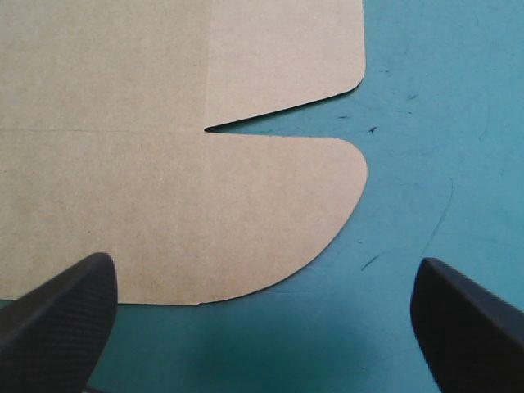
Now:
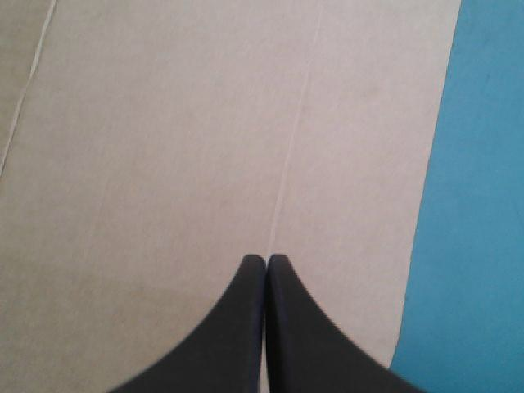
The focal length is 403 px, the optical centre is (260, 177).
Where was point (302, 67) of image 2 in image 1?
out of view
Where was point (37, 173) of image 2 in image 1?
[127, 30]
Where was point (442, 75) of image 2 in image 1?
out of view
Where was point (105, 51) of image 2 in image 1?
out of view
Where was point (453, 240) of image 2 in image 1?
out of view
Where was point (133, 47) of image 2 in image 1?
out of view
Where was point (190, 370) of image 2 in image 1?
on the gripper
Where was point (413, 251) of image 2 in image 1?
out of view
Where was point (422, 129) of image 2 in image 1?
out of view
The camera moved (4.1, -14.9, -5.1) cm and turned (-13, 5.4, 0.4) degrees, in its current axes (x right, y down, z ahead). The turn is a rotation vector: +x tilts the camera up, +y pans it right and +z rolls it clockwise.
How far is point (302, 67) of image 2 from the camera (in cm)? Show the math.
In image 1: out of view, so can't triangulate
Depth ≈ 30.0 cm
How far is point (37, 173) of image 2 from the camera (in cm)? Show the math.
In image 1: (127, 30)
Lens distortion: small
With the camera's turn undone = (127, 30) rotated by (13, -5.4, -0.4) degrees = (62, -93)
Shift in y = -93 - 173 = -266 px
Pixels from centre = -93 - 177 = -270 px
Depth = (focal length * move down - pixels from centre * move ahead) / shift = (403 * (-14.9) - (-270) * (-5.1)) / (-266) = (-6004.7 - 1377) / (-266) = -7381.7 / (-266) = 27.8 cm
